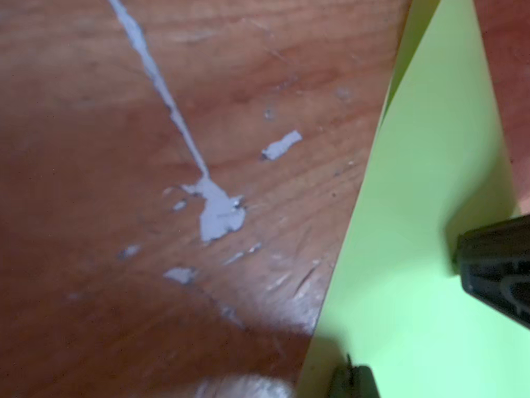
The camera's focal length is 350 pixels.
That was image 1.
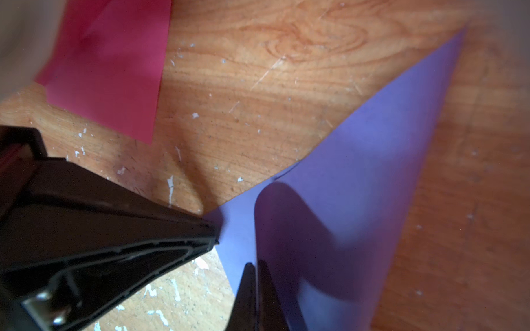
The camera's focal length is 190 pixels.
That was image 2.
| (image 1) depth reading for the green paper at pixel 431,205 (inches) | 4.0 |
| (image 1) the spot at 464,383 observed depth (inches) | 4.4 |
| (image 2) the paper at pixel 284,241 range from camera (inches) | 4.0 |
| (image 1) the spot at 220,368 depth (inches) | 3.3 |
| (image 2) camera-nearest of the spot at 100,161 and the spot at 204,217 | spot at 204,217 |
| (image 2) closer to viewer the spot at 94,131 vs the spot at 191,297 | spot at 191,297 |
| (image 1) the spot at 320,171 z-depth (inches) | 3.5 |
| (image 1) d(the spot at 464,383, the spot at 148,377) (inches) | 4.0 |
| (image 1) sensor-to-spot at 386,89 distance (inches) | 3.7 |
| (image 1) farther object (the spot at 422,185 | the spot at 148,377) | spot at 422,185 |
